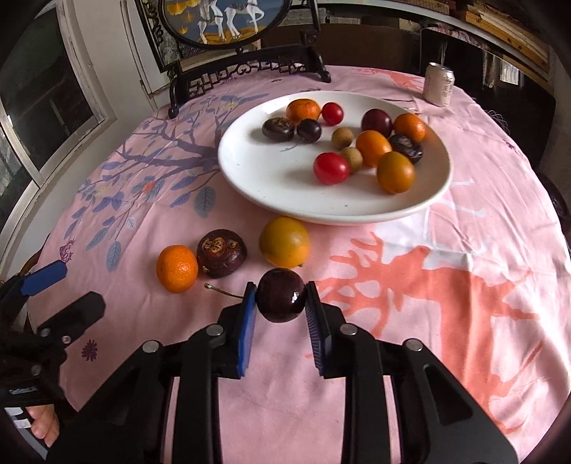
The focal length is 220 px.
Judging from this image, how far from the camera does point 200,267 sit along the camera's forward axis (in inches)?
6.88

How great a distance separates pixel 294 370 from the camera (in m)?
0.123

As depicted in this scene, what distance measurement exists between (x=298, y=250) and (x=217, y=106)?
398 mm

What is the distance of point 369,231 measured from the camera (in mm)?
173

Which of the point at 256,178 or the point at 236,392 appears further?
the point at 256,178

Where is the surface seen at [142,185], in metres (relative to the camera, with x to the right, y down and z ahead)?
(-0.206, -0.070, 0.270)

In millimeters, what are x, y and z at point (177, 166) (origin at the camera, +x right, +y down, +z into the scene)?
(-150, -95, 277)

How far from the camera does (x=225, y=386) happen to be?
0.119 m

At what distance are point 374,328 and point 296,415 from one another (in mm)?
79

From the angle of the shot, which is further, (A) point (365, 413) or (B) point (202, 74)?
(B) point (202, 74)

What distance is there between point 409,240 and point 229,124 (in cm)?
31.3

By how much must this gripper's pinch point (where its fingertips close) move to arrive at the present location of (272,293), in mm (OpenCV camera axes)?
(-6, -5, -16)

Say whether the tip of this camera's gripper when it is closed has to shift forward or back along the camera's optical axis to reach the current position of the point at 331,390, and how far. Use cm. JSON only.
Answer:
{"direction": "back", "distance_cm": 1.8}

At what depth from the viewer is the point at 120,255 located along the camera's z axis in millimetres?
198

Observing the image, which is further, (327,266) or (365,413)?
(327,266)

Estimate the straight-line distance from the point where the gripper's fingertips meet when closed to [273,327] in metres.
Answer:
0.033

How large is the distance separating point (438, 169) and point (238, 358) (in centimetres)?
22.9

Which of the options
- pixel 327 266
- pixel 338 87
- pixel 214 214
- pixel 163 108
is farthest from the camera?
pixel 163 108

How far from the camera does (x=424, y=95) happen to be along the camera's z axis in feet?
1.084

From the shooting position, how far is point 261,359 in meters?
0.130

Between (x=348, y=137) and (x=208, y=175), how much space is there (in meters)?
0.168

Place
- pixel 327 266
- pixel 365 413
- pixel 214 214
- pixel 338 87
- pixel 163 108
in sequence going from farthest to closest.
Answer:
pixel 163 108 > pixel 338 87 > pixel 214 214 > pixel 327 266 > pixel 365 413

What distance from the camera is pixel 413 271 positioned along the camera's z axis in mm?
147

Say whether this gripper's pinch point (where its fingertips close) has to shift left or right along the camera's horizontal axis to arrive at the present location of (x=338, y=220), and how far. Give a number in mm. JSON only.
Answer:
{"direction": "right", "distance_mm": 36}

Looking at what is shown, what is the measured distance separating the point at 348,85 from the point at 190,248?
0.454 m

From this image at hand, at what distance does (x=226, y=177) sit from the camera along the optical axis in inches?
7.24

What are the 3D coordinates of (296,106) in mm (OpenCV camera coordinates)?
(18, -163, 250)
